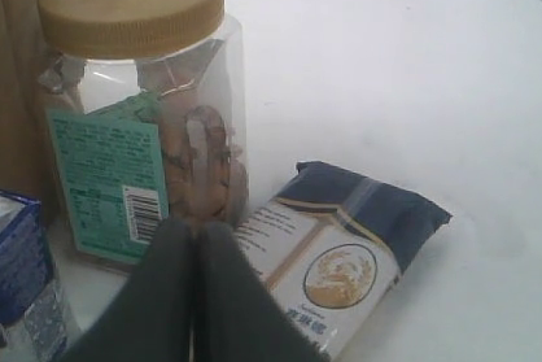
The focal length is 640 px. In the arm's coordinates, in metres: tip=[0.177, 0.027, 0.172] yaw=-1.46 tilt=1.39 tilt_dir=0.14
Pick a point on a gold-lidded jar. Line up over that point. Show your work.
Gold-lidded jar: pixel (139, 101)
Going straight down, the gripper lands: below the picture
Gap right in the picture ≈ -0.036 m
Gap up in the picture ≈ 0.188 m
Picture right, in the arm's axes = (cos(yaw), sin(yaw)) = (cos(-1.46), sin(-1.46)) = (0.111, -0.994)
Picture up, in the arm's axes = (-sin(yaw), cos(yaw)) = (0.994, 0.111)
Move = gap right · picture right + gap up · picture up = -0.036 · (0.111, -0.994) + 0.188 · (0.994, 0.111) = (0.183, 0.057) m
New position = tip + move = (0.177, 0.027) + (0.183, 0.057) = (0.360, 0.084) m
Length of the move = √(0.183² + 0.057²) = 0.192 m
Lined up before the move (within 0.02 m)? 0.192 ≥ 0.02, so no
